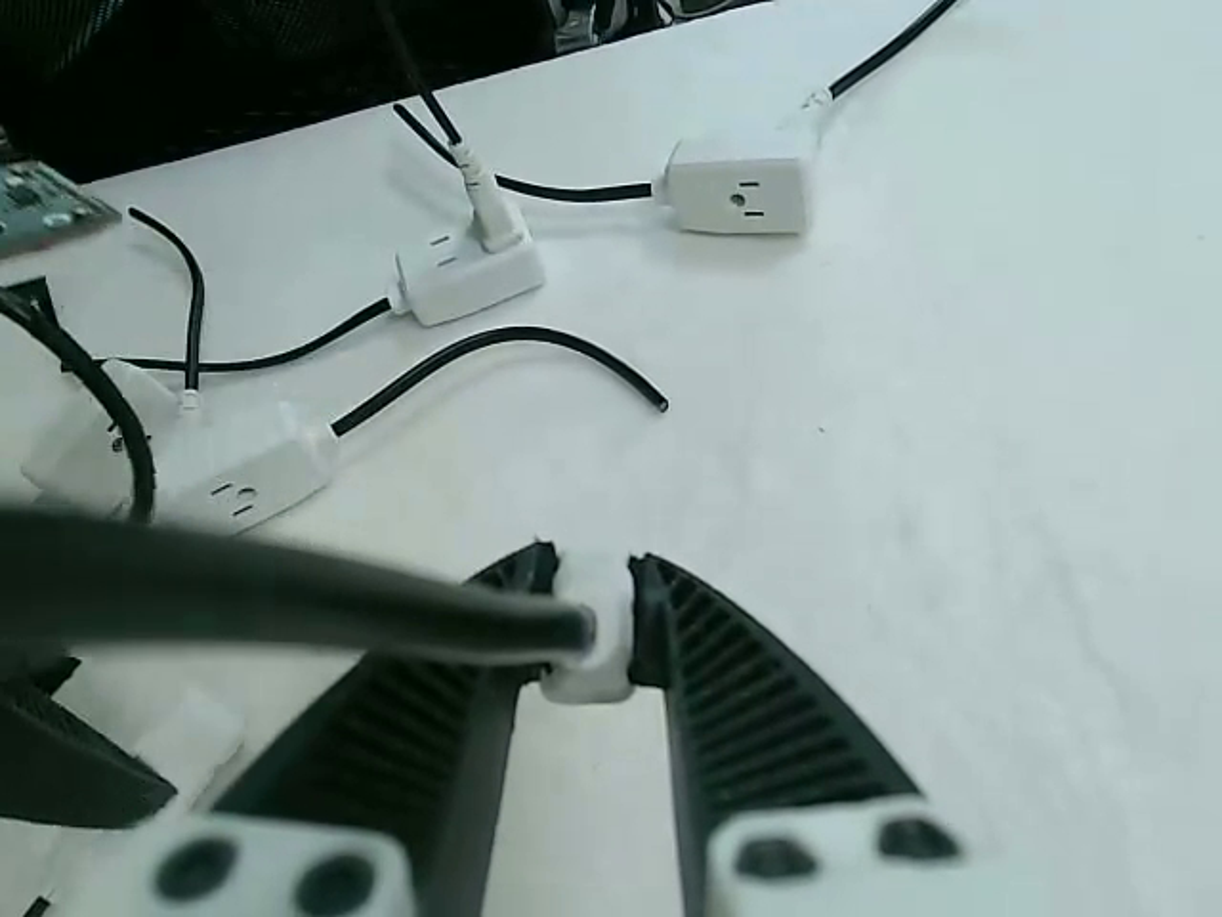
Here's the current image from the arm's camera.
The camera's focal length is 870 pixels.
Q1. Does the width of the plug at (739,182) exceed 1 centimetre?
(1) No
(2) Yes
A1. (2) Yes

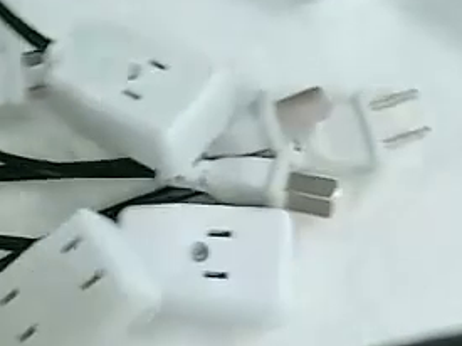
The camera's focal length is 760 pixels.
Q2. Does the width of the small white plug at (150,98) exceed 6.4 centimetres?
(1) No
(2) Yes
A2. (1) No

